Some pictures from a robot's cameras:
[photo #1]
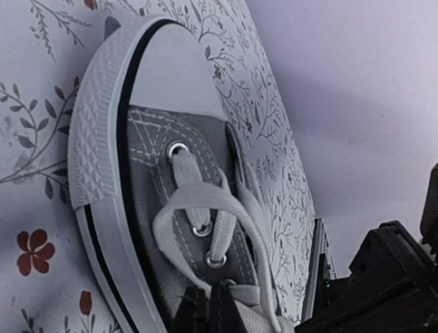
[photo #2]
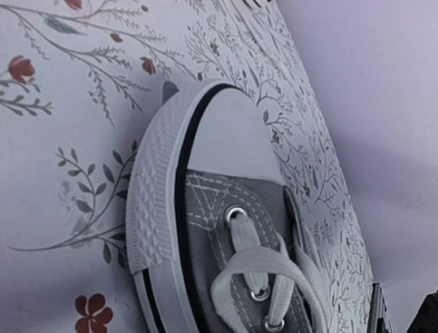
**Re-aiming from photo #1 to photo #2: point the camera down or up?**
up

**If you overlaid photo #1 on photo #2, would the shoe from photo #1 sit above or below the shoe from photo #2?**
above

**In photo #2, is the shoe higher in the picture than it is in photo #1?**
no

